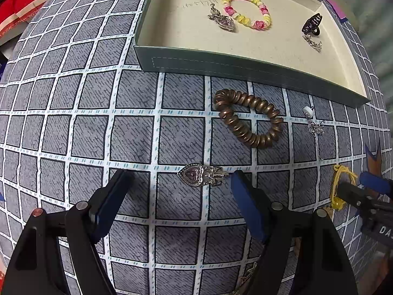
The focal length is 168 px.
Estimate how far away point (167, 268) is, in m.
0.101
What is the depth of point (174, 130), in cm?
12.7
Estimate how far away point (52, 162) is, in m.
0.119
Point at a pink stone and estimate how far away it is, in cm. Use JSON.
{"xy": [202, 175], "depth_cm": 12.0}
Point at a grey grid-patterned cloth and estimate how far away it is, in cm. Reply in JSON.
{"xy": [129, 137], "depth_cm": 12.5}
